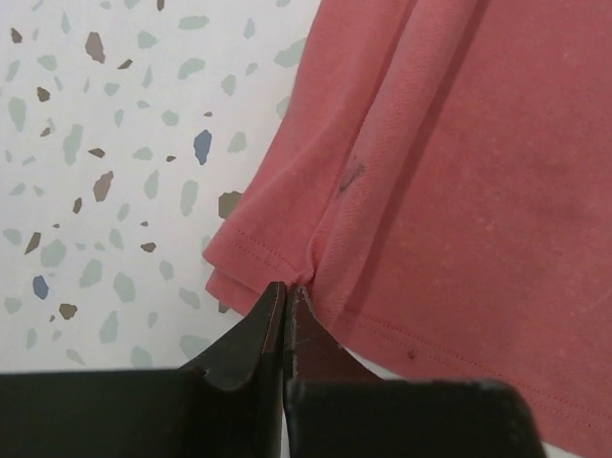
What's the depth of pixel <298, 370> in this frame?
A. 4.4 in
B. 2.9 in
B.

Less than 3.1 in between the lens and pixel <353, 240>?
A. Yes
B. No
B.

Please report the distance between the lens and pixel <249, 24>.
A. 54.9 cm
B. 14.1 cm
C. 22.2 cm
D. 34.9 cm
C.

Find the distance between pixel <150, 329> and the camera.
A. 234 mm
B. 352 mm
A.

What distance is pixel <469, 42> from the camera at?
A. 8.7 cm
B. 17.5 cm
B.

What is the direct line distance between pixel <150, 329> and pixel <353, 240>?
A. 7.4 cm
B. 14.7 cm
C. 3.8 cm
B.

